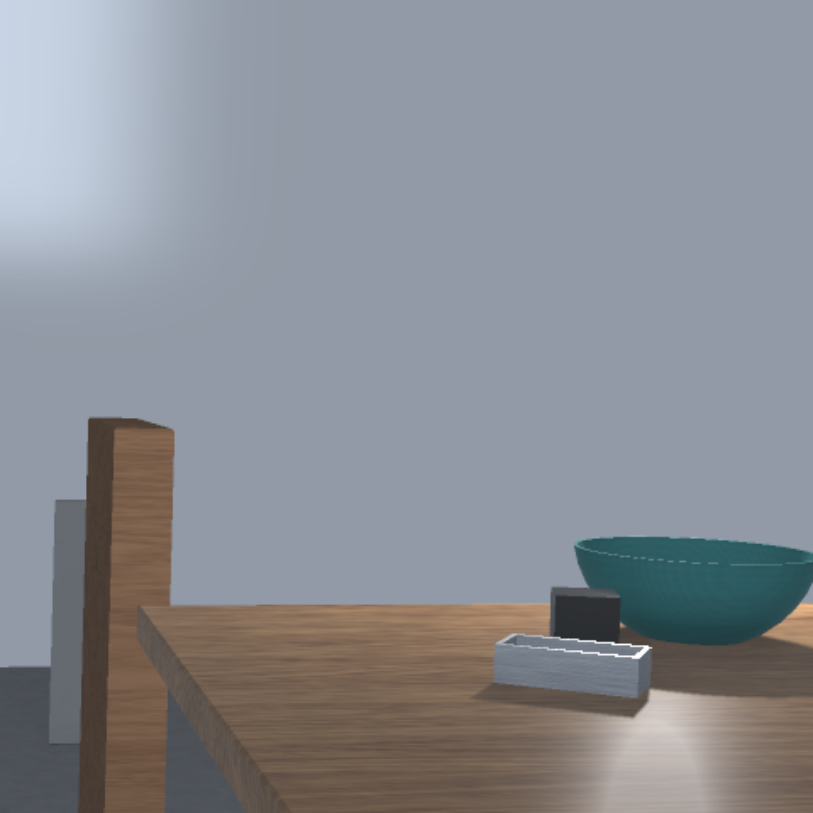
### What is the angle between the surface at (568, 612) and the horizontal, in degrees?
90 deg.

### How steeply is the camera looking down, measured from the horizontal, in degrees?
1 deg.

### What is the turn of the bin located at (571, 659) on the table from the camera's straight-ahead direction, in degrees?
71 deg.

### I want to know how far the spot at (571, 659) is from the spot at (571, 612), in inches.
4.4 in.

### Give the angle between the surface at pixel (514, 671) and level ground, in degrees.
90 deg.

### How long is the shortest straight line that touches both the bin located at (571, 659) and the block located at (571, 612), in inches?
2.3 in.

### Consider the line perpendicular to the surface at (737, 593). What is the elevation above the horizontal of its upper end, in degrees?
24 deg.

